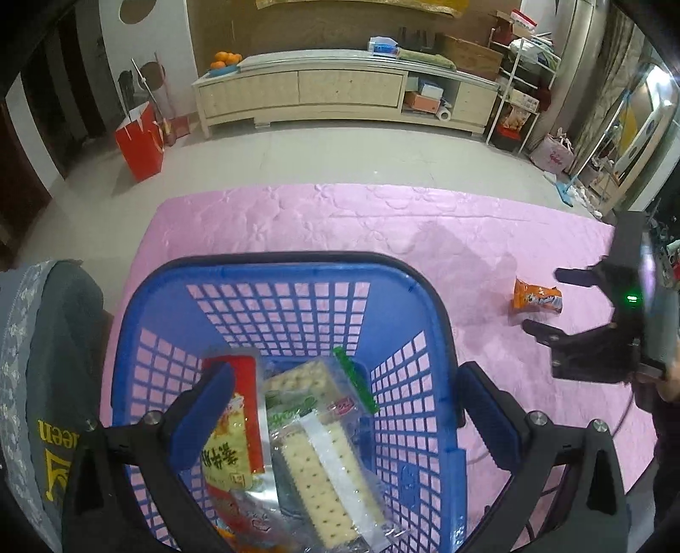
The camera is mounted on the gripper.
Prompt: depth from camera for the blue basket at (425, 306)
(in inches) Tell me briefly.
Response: From where the picture was taken, the blue basket at (425, 306) is about 5.1 in away.

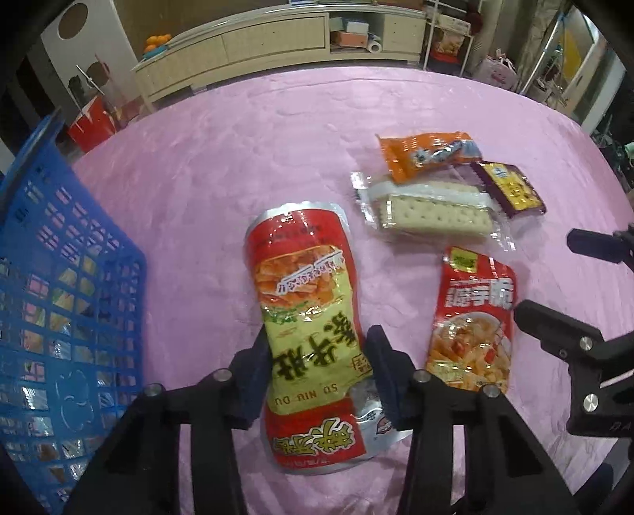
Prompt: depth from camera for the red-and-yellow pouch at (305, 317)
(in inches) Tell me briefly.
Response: From where the picture was taken, the red-and-yellow pouch at (305, 317) is about 4.2 in away.

